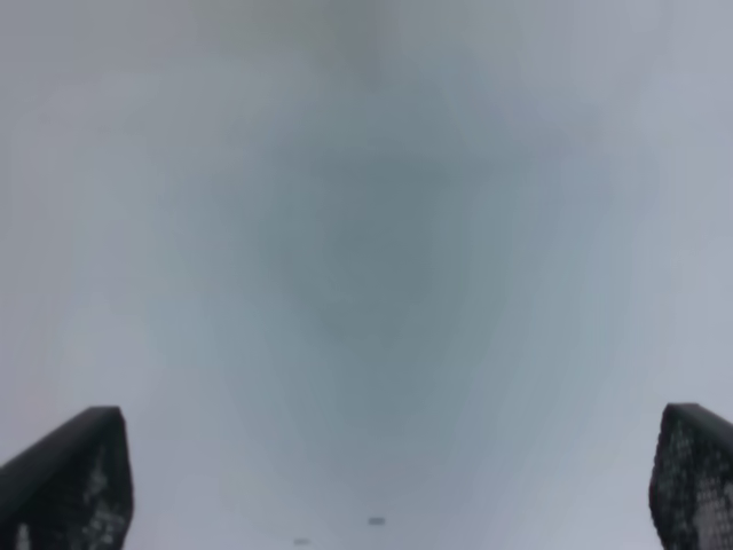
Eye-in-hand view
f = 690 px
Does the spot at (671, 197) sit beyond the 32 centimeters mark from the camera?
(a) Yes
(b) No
(b)

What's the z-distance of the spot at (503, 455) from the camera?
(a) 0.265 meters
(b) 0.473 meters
(a)

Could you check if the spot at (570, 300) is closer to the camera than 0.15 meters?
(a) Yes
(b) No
(b)

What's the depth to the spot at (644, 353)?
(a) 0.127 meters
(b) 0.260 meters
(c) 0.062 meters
(b)

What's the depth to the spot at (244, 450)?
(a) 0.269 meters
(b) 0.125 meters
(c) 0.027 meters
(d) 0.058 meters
(a)

